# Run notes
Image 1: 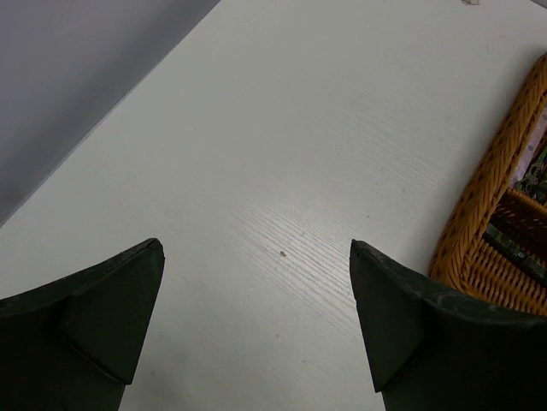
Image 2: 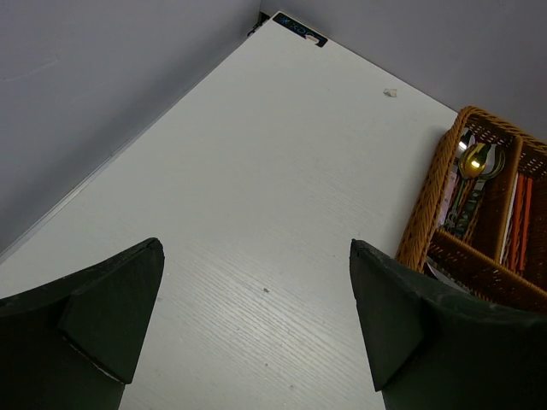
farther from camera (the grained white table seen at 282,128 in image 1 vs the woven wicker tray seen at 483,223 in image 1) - The grained white table
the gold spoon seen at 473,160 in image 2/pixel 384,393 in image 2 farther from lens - The gold spoon seen at 473,160 in image 2
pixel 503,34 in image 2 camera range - 50.7 centimetres
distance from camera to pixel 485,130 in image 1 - 39.9 centimetres
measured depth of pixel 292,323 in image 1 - 32.6 centimetres
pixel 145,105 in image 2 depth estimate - 49.1 centimetres
